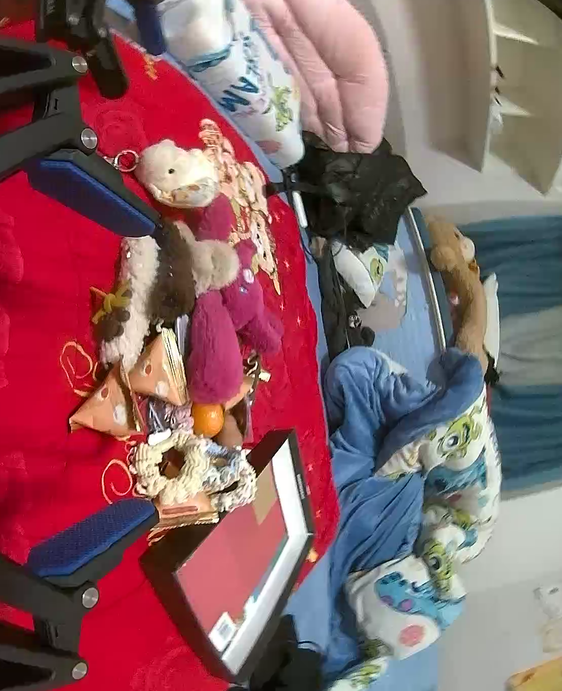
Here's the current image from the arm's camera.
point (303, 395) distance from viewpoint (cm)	66.5
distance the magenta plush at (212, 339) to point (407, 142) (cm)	183.0
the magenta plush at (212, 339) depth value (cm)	24.6
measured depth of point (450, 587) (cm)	66.5
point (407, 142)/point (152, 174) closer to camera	point (152, 174)
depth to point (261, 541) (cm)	36.1
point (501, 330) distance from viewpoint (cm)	166.0
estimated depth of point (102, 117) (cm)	21.0
